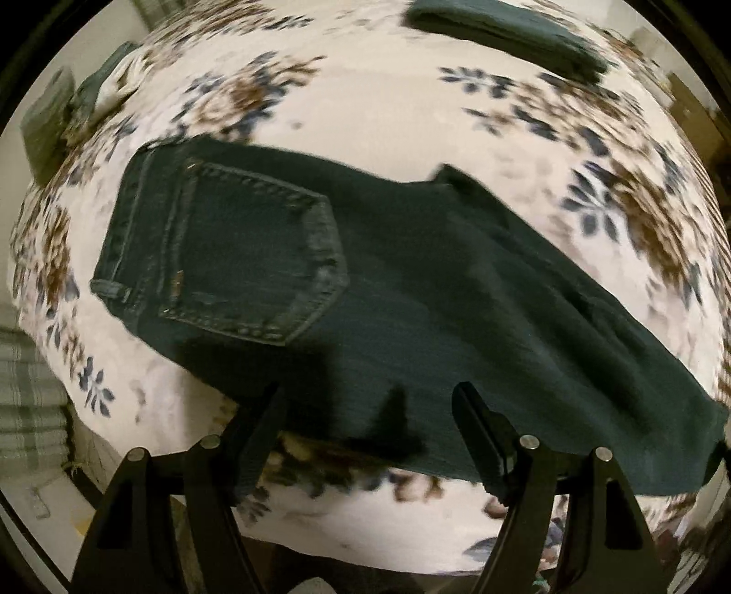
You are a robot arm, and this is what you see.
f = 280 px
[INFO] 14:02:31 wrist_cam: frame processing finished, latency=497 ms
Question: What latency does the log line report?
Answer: The log line reports a latency of 497 ms.

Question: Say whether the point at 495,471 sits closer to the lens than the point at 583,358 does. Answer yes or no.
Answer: yes

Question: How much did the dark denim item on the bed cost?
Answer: The photo can't show what it cost, so I can't tell.

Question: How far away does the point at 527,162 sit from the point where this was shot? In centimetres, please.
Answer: 22.2

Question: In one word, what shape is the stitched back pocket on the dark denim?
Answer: Pentagon

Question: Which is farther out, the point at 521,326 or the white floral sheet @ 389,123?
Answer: white floral sheet @ 389,123

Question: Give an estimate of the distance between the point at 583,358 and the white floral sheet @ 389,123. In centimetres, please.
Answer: 28.2

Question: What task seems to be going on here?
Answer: Folding a pair of jeans

